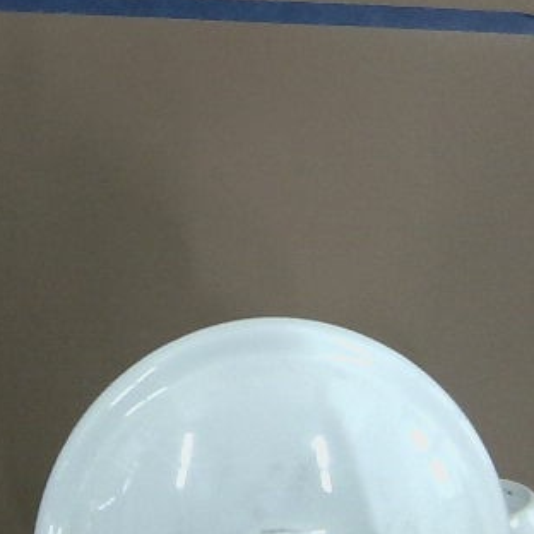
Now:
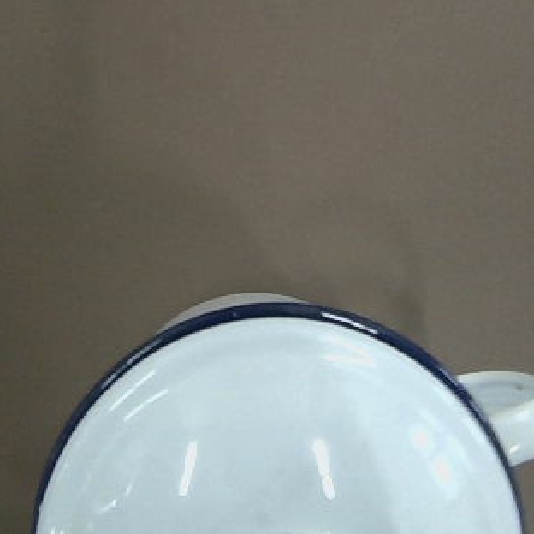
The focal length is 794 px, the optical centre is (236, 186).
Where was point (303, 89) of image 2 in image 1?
[327, 232]
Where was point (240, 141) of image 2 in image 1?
[272, 276]
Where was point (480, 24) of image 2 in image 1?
[479, 177]
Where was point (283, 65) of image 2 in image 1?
[309, 211]
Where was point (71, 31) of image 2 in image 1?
[127, 180]
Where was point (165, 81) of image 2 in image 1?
[208, 224]
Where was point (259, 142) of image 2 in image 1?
[288, 278]
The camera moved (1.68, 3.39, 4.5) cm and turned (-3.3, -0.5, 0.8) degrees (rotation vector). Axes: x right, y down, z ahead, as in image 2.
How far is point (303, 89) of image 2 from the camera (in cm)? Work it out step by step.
Match in image 1: (327, 232)
Lens distortion: small
With the camera's turn undone = (327, 232) rotated by (3.3, 0.5, -0.8) degrees = (334, 185)
Shift in y = 185 - 89 = 96 px
Pixels from centre = 185 - 186 = -1 px
Depth = (focal length * move down - pixels from centre * move ahead) / shift = (794 * 3.39 - (-1) * 4.5) / 96 = (2691.66 - (-4.5)) / 96 = 2696.16 / 96 = 28.1 cm
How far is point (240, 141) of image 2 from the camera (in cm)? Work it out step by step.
Match in image 1: (272, 276)
Lens distortion: small
With the camera's turn undone = (272, 276) rotated by (3.3, 0.5, -0.8) degrees = (280, 229)
Shift in y = 229 - 141 = 88 px
Pixels from centre = 229 - 186 = 43 px
Depth = (focal length * move down - pixels from centre * move ahead) / shift = (794 * 3.39 - 43 * 4.5) / 88 = (2691.66 - 193.5) / 88 = 2498.16 / 88 = 28.4 cm
